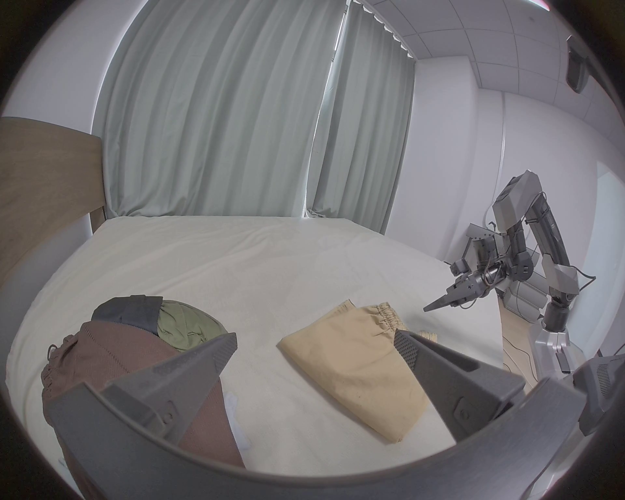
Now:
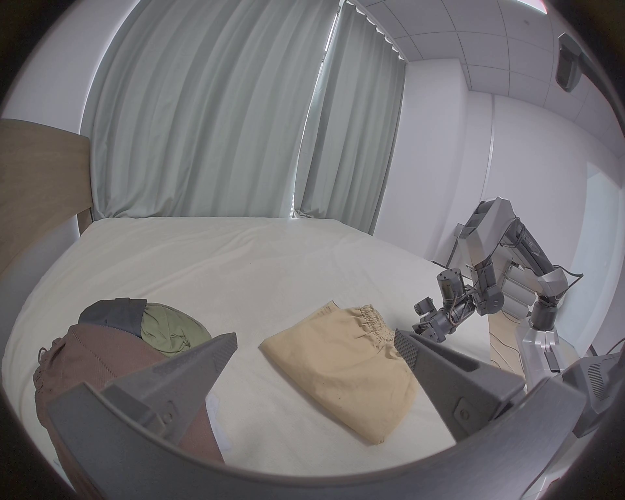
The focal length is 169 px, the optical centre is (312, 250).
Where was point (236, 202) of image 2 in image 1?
[248, 202]
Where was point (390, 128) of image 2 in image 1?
[401, 126]
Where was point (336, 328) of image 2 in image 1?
[354, 327]
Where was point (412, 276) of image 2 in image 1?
[426, 276]
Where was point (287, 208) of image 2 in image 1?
[299, 207]
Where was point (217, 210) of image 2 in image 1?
[230, 209]
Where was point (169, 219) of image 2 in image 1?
[183, 218]
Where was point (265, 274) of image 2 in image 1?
[280, 273]
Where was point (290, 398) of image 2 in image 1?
[309, 397]
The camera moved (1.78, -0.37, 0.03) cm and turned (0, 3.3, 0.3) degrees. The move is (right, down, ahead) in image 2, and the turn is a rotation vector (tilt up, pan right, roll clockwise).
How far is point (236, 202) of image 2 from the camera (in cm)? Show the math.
In image 1: (248, 202)
Lens distortion: small
Without the rotation = (248, 202) rotated by (0, -3.3, -0.3) degrees = (236, 201)
Shift in y = 201 - 202 = -1 px, too small to triangulate
Depth by eye: about 112.9 cm
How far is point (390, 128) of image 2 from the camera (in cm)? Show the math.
In image 1: (401, 126)
Lens distortion: too large to triangulate
Depth by eye: about 172.7 cm
